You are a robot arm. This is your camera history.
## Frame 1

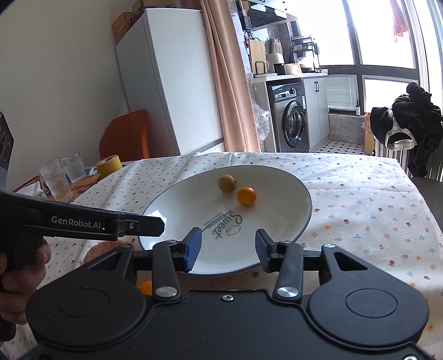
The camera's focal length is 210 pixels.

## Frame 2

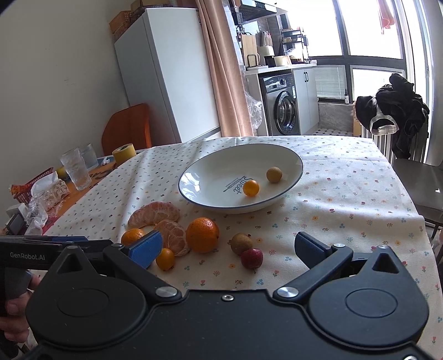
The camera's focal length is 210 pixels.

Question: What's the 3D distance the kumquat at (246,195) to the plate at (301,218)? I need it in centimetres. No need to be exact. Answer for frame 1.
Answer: 9

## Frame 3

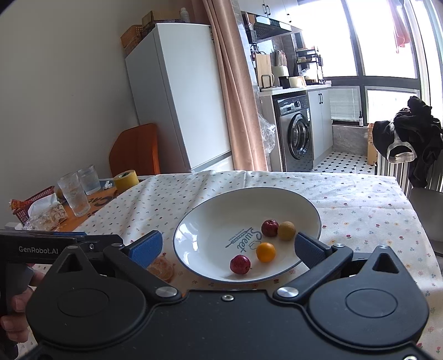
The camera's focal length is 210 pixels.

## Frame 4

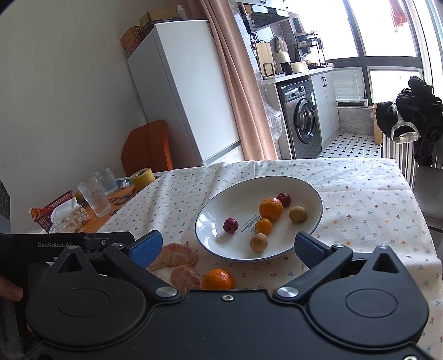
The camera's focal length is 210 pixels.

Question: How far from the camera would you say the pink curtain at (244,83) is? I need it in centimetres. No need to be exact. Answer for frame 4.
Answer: 122

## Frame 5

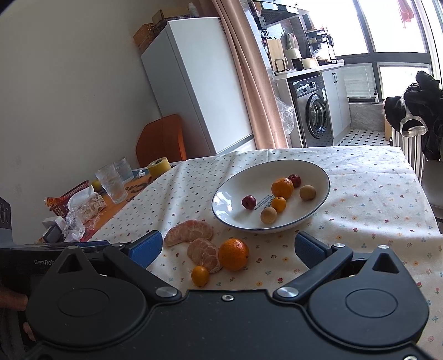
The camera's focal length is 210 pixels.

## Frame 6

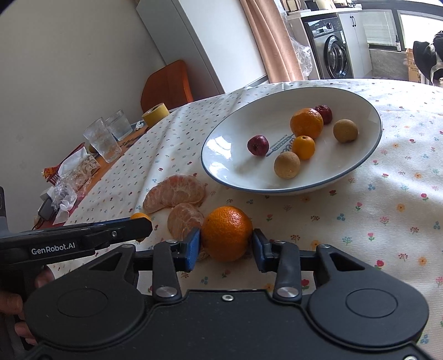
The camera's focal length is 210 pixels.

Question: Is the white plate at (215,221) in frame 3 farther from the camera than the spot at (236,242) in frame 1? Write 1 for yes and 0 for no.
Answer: 1

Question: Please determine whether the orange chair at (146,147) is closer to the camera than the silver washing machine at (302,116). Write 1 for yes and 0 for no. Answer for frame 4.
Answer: 1

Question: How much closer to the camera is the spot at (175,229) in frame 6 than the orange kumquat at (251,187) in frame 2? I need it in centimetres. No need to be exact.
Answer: 11

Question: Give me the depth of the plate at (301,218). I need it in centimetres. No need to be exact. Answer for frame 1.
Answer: 20

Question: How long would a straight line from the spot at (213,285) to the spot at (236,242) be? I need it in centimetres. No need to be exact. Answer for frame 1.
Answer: 6

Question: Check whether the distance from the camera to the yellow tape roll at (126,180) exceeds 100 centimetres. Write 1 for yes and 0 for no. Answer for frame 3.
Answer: 0

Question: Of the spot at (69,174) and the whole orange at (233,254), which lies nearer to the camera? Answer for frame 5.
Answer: whole orange at (233,254)

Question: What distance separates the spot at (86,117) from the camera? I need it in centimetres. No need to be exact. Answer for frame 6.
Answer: 107

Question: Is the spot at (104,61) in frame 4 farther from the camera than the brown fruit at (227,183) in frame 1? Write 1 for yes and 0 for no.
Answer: 1

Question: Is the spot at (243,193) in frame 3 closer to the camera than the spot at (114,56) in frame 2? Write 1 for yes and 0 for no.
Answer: 1

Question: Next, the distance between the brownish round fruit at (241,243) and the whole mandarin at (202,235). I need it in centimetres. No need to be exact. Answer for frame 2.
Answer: 5

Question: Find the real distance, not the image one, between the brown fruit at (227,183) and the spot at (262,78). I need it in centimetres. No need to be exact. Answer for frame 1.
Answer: 139

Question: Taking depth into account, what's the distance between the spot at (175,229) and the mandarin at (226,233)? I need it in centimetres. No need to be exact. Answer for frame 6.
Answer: 9

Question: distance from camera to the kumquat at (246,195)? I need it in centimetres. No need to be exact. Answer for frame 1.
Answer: 28

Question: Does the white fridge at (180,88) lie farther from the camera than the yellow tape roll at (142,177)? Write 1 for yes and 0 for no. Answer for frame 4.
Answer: 1

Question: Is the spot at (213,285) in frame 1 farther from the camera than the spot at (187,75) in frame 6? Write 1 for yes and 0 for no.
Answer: 0

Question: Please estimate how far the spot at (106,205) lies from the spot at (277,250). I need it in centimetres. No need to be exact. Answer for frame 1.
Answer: 37

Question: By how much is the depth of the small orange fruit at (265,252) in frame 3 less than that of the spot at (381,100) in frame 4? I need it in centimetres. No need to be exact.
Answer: 168

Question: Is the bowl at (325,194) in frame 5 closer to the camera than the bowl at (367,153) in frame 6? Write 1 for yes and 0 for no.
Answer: 0

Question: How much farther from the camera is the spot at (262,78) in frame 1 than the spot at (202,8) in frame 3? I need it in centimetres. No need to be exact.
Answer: 39

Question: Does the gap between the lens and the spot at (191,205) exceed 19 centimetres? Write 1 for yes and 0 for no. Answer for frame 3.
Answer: 1

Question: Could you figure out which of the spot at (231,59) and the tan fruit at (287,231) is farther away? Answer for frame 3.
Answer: spot at (231,59)

